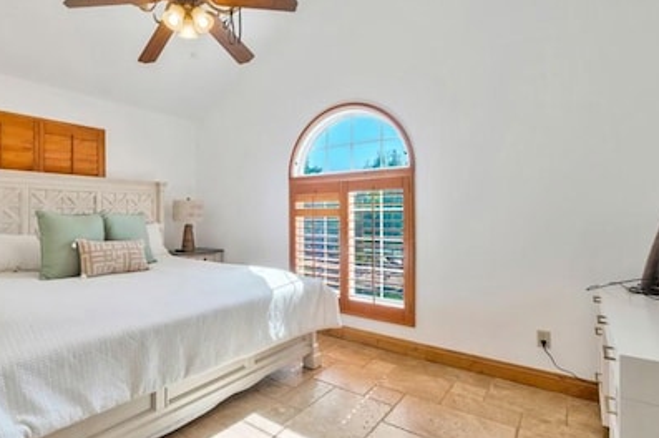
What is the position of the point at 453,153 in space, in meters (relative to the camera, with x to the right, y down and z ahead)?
(0.91, -0.51, 3.15)

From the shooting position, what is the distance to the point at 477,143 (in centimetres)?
305

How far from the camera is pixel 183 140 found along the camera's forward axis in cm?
457

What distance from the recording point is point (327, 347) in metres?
3.42

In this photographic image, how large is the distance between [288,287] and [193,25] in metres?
1.68

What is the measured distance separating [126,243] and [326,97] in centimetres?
227

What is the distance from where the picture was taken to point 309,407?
2344 millimetres

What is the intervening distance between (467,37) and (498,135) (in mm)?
779

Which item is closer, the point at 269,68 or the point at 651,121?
the point at 651,121

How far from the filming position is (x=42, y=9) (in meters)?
2.59

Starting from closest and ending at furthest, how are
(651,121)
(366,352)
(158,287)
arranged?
1. (158,287)
2. (651,121)
3. (366,352)

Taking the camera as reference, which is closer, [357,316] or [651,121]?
[651,121]

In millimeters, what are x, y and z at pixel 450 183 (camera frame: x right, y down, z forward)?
(895, -284, 3167)

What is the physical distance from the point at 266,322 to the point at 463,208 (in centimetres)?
176

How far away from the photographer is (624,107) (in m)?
2.61

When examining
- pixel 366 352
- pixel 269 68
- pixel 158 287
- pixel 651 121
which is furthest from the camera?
pixel 269 68

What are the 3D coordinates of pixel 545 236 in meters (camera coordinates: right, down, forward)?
(1.41, 0.11, 2.86)

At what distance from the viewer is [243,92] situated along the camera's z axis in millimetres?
4280

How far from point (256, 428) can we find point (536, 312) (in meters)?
2.04

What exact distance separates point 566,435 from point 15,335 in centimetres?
271

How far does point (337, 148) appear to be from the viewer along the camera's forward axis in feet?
12.4

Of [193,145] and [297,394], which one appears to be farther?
[193,145]

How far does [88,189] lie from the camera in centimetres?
344
